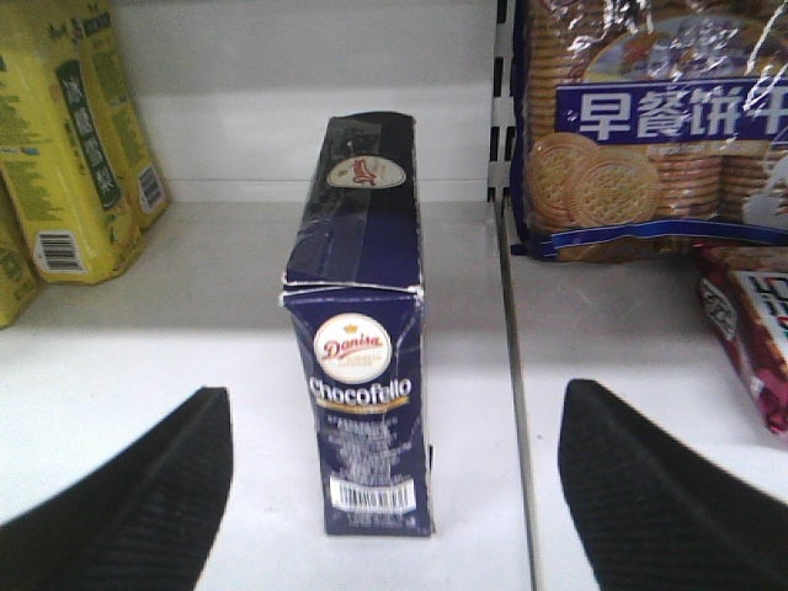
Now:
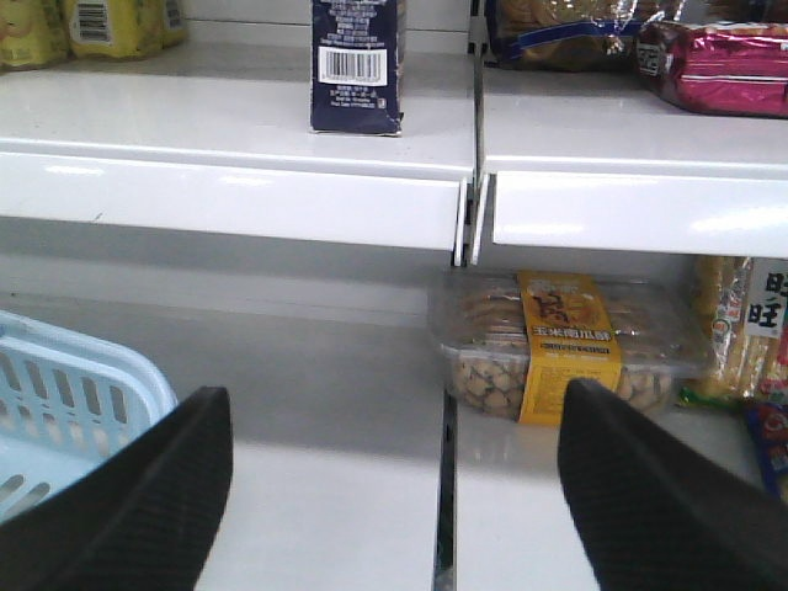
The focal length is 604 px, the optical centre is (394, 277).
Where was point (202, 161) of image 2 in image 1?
out of view
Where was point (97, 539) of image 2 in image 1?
on the gripper
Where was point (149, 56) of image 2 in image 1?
[128, 266]
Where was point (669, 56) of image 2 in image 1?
[758, 379]
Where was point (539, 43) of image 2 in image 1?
[577, 244]
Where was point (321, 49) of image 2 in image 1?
[333, 480]
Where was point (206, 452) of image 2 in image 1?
on the gripper
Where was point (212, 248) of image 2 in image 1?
hidden
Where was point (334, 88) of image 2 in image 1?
[351, 513]
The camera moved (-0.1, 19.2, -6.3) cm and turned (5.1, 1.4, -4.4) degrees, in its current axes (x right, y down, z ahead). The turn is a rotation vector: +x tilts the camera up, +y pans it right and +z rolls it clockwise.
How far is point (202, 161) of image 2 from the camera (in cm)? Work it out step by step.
Same point in image 1: out of view, so can't triangulate
Depth: about 26.2 cm
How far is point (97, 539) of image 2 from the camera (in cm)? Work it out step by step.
Same point in image 1: it moves with the camera, so can't triangulate
Depth: about 6.8 cm
